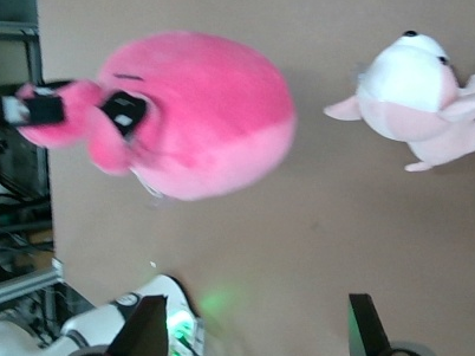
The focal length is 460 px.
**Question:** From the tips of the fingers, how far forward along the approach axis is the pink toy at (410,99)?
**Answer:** Roughly 294 mm.

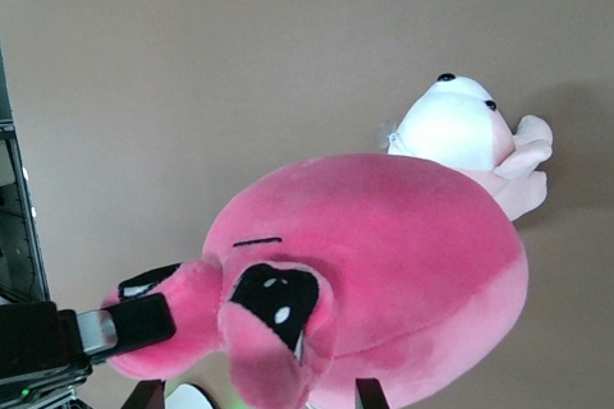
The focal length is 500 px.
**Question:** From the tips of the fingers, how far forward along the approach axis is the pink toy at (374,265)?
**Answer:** Roughly 60 mm.

